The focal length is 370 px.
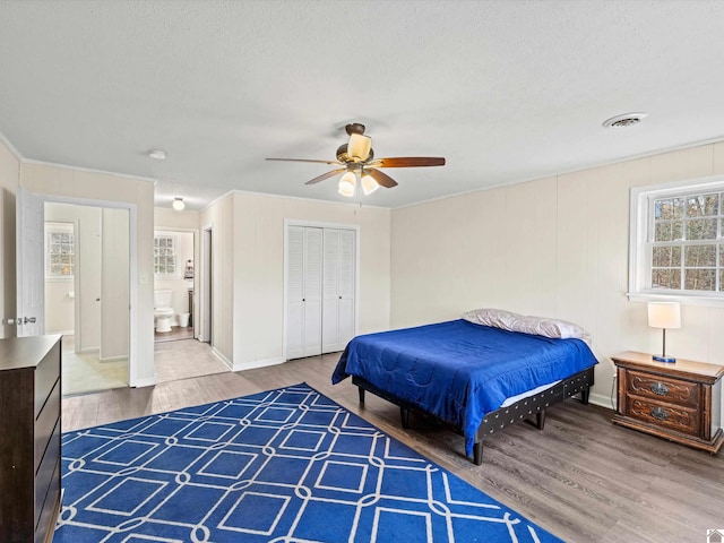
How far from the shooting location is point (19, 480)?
1399mm

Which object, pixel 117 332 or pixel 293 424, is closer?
pixel 293 424

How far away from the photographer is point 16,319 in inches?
119

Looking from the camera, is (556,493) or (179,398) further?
(179,398)

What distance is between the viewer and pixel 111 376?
15.0 feet

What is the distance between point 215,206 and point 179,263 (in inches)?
122

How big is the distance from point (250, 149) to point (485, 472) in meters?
3.17

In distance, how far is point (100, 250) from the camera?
5.60 metres

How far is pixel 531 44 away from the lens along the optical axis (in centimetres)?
173

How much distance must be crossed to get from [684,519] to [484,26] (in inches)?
110

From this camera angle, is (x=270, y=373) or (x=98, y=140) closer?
(x=98, y=140)

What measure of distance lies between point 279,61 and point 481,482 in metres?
2.78

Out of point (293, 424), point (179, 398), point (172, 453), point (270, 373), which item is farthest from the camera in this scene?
point (270, 373)

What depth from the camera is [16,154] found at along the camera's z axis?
11.1 ft

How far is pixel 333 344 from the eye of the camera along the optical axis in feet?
19.4

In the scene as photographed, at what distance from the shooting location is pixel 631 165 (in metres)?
3.50

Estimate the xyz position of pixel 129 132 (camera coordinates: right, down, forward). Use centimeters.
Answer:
(-182, -109, 287)

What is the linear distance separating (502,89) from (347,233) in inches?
158

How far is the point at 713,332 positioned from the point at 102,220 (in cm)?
708

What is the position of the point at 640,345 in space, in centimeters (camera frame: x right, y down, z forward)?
(263, 70, 346)

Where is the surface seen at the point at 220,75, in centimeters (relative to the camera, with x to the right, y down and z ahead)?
(-78, -107, 200)

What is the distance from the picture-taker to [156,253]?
7875 mm

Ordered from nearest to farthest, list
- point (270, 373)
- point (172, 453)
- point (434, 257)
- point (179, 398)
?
point (172, 453), point (179, 398), point (270, 373), point (434, 257)
